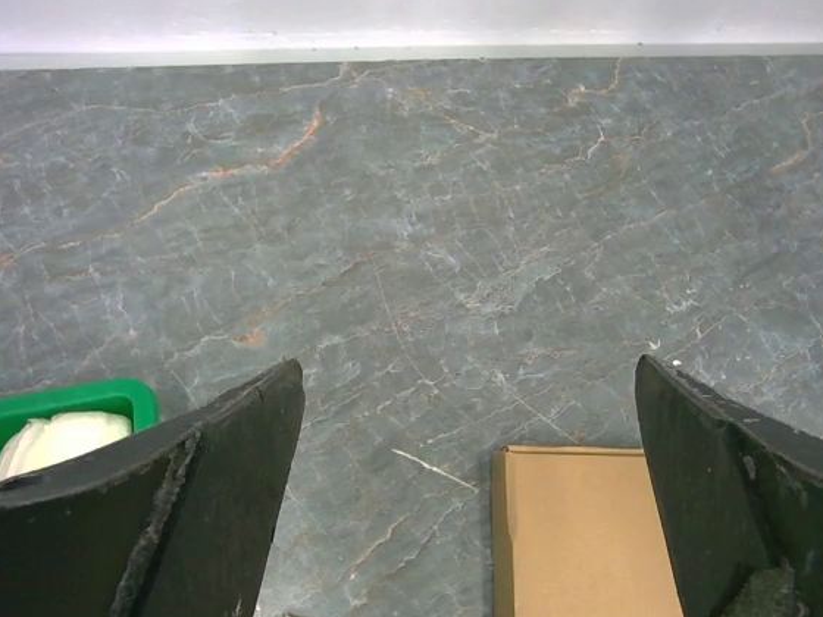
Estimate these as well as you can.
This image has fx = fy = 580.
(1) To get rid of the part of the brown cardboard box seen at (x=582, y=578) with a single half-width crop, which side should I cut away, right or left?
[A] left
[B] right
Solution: B
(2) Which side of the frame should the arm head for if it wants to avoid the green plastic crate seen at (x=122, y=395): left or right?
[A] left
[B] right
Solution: B
